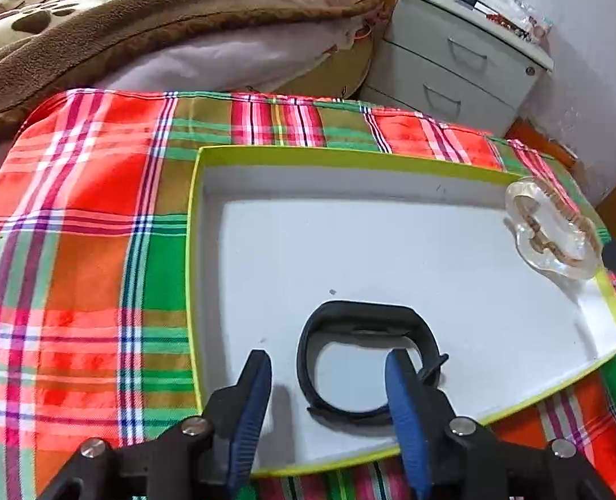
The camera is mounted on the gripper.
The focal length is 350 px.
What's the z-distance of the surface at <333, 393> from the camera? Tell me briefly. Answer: 13.8 cm from the camera.
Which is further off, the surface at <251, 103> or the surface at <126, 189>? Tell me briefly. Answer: the surface at <251, 103>
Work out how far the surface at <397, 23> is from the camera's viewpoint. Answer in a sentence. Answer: I'd estimate 68.4 cm.
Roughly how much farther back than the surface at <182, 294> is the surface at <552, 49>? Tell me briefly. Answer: 68.6 cm behind.
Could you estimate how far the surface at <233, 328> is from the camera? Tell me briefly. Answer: About 14.8 cm from the camera.
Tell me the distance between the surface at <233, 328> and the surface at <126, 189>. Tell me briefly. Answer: Somewhere around 10.1 cm.
